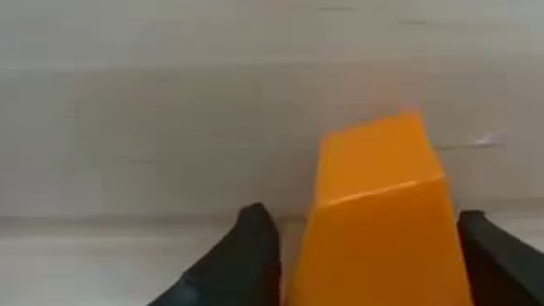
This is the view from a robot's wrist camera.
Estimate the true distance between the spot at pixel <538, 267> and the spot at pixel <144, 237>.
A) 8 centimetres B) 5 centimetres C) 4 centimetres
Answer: A
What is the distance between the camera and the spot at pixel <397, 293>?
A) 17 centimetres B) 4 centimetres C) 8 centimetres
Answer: C
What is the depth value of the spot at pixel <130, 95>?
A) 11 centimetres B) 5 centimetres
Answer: A
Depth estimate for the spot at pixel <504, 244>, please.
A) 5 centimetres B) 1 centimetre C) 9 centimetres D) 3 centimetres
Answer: C
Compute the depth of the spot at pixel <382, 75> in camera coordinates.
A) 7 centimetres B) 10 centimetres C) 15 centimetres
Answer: B
